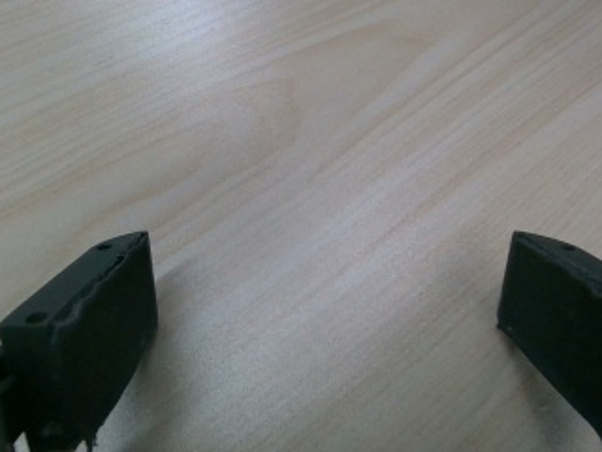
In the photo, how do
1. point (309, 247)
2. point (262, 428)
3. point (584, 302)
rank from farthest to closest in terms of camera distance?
point (309, 247)
point (262, 428)
point (584, 302)

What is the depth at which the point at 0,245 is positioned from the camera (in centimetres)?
11.0

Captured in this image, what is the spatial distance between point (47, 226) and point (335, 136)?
9.0 centimetres

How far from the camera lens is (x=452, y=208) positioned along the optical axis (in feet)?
0.392

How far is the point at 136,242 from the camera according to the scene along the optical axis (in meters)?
0.082

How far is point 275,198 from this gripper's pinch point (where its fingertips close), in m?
0.021

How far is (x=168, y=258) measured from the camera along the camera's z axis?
11.0cm

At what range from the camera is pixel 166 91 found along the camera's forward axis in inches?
5.44

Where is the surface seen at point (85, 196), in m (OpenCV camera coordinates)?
(-0.064, -0.009, 0.118)

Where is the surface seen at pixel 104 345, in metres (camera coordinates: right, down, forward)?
(-0.033, 0.020, 0.068)

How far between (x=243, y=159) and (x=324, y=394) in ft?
0.233

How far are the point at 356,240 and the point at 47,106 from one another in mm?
112

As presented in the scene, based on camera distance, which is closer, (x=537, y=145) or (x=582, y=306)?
(x=582, y=306)

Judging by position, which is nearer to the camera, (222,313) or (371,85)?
(222,313)

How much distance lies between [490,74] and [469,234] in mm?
66

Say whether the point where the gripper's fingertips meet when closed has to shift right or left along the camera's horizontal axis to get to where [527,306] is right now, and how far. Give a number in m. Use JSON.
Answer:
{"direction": "right", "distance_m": 0.039}

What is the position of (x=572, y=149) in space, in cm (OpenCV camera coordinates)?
(8.5, -2.4, 13.1)

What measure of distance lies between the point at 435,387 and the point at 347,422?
0.023 m

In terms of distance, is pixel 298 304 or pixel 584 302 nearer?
pixel 584 302

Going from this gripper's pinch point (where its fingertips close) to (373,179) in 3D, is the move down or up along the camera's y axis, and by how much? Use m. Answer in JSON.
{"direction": "up", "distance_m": 0.021}

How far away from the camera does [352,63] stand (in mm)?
147

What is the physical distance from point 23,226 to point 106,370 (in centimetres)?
6.9

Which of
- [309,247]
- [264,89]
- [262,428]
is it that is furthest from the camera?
[264,89]

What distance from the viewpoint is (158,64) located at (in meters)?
0.144

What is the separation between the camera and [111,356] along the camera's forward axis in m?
0.070

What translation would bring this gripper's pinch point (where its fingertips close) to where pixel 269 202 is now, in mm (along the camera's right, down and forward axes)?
(-15, -14, 5)

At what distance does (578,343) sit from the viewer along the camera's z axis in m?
0.070
